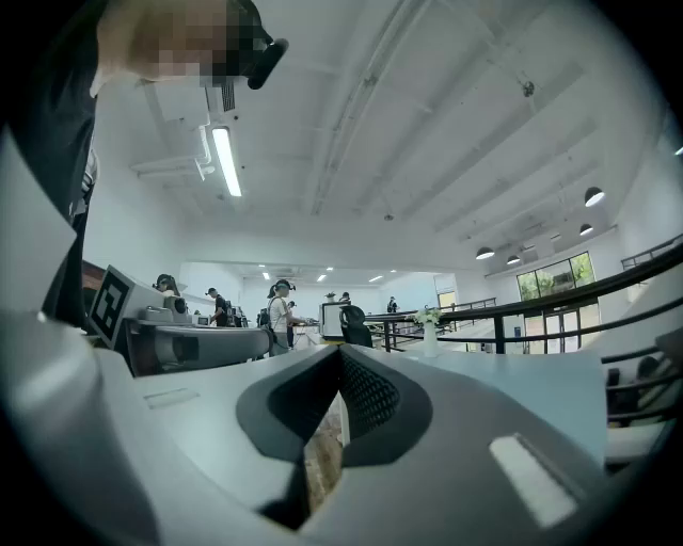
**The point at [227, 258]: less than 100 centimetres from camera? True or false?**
False

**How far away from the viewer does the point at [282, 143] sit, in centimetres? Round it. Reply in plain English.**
From the lens, the point at [282, 143] is about 204 centimetres away.

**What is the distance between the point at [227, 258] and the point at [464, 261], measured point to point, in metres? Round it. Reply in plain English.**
In the real scene, the point at [227, 258] and the point at [464, 261] are separated by 7.43 metres, point to point.

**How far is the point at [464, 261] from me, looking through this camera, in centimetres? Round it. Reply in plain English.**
The point at [464, 261] appears at a camera distance of 524 centimetres.

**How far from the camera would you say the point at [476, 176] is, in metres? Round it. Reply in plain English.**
Relative to the camera, the point at [476, 176] sits at a depth of 2.82 metres.

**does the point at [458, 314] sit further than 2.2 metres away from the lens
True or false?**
False

